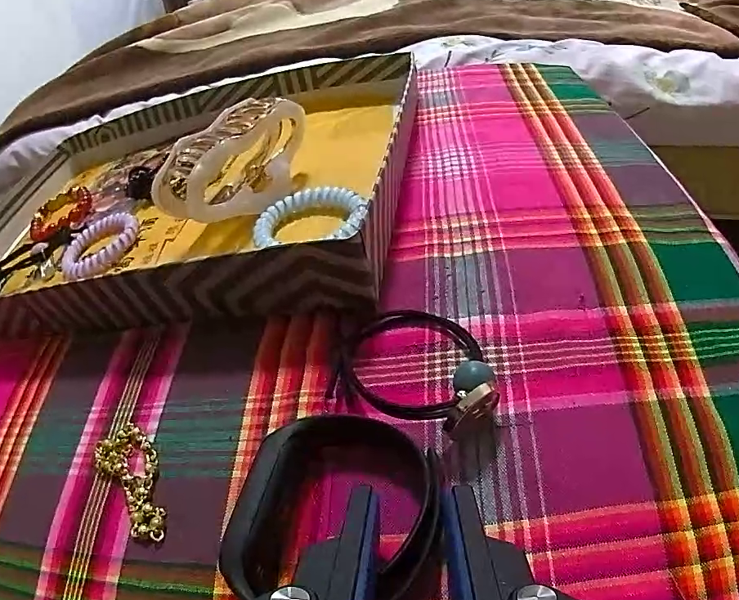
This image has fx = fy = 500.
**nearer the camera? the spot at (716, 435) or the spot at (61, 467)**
The spot at (716, 435).

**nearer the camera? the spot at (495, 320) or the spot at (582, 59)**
The spot at (495, 320).

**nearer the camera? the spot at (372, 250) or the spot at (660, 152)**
The spot at (372, 250).

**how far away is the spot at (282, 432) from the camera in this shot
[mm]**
144 mm.

